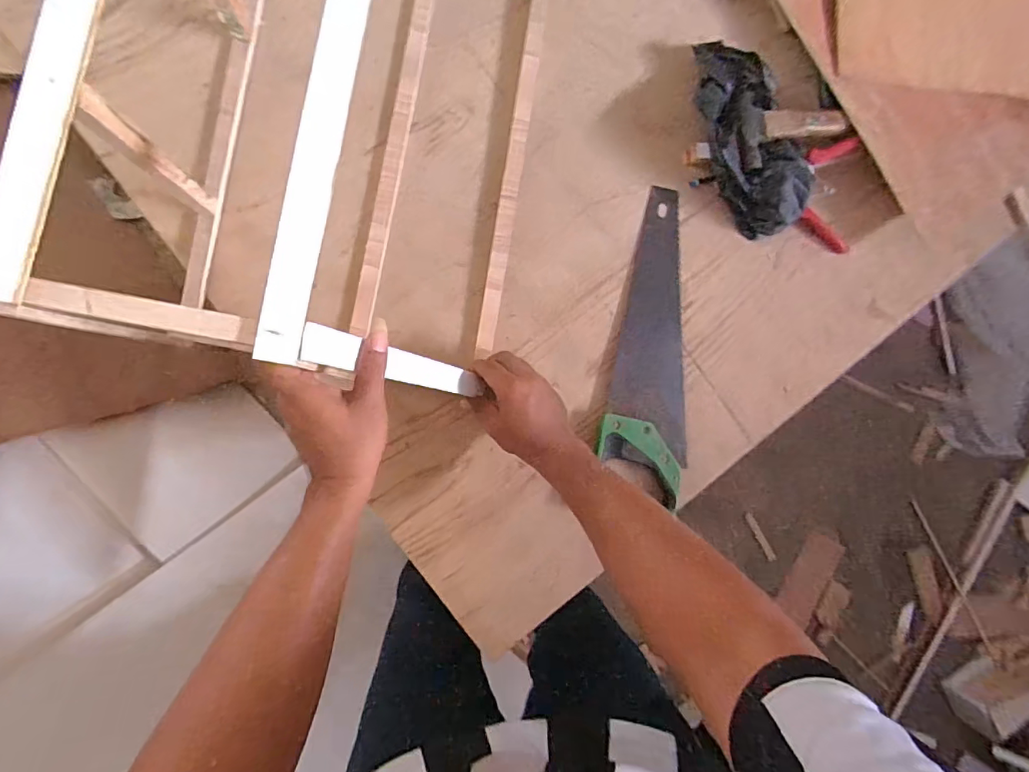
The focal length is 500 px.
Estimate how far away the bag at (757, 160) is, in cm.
62.4
